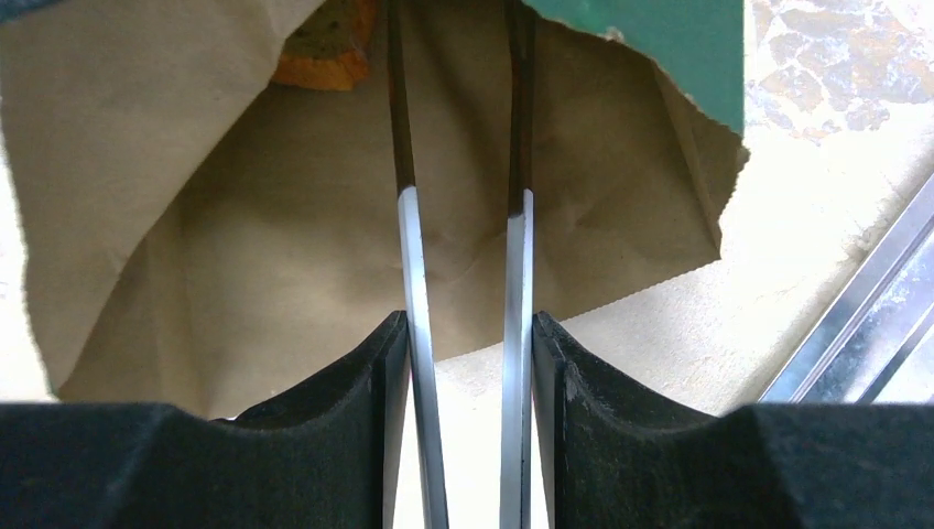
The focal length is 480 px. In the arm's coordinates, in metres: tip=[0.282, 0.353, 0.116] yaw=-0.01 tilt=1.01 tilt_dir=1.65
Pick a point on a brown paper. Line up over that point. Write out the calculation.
Brown paper: pixel (267, 258)
Where the gripper would land: (499, 322)
Gap right in the picture: about -0.120 m
Gap up in the picture: about 0.033 m
Picture right, in the arm's axes = (cos(yaw), sin(yaw)) = (cos(-0.01), sin(-0.01)) = (1.000, -0.010)
Picture up, in the arm's axes = (-sin(yaw), cos(yaw)) = (0.010, 1.000)
Move = gap right * picture right + gap up * picture up = -0.120 * (1.000, -0.010) + 0.033 * (0.010, 1.000) = (-0.120, 0.034) m
Target = tip + move = (0.282, 0.353) + (-0.120, 0.034) = (0.162, 0.387) m
Distance to move = sqrt((-0.120)^2 + 0.034^2) = 0.125 m
Lined up to begin with (within 0.02 m)? 0.125 >= 0.02, so no
